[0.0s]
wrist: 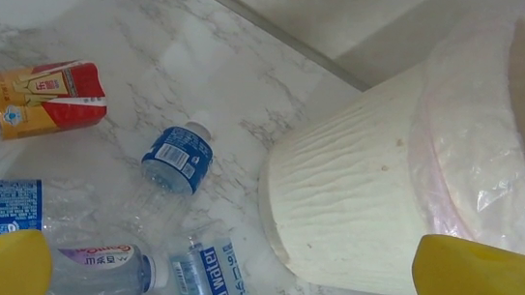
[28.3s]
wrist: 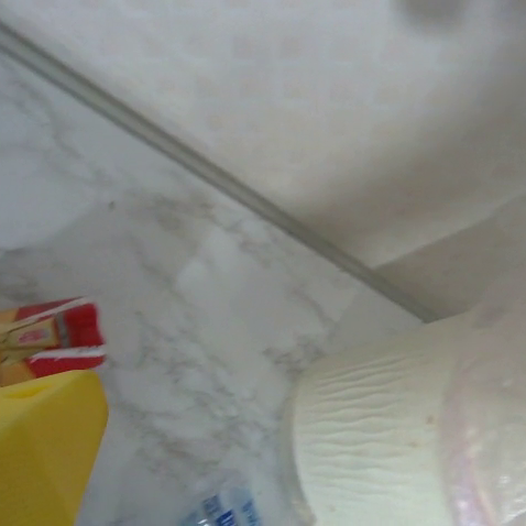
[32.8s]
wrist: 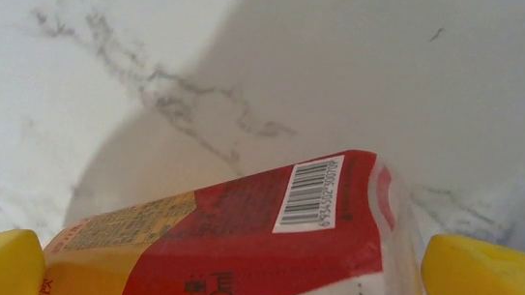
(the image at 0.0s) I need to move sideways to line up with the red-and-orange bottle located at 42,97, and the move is 162 mm to the left.
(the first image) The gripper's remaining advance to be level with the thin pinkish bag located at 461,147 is 158 mm.
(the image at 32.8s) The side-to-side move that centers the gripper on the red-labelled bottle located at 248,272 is 3 mm to the right.
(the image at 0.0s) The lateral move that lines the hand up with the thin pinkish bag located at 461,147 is 159 mm to the right.
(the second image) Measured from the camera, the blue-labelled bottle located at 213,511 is 372 mm away.
